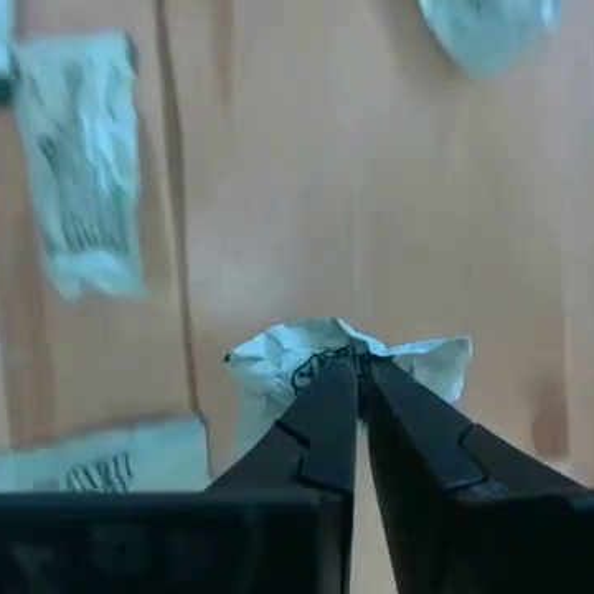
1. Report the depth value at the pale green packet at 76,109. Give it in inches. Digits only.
4.5
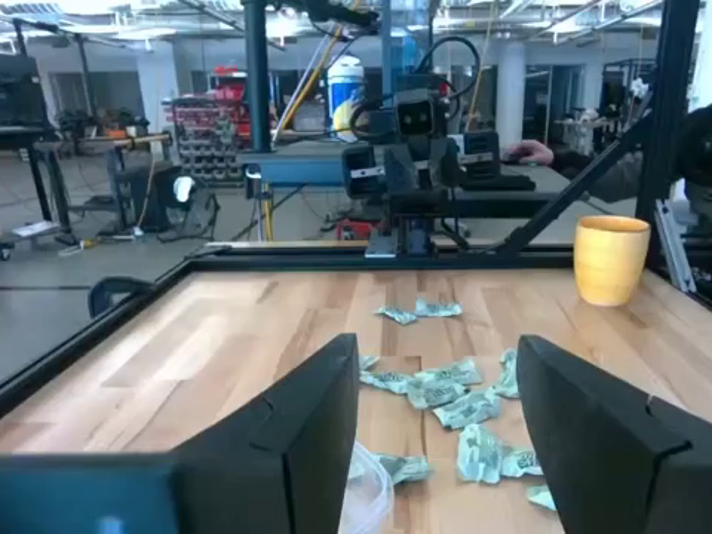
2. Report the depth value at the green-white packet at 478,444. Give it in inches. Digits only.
11.9
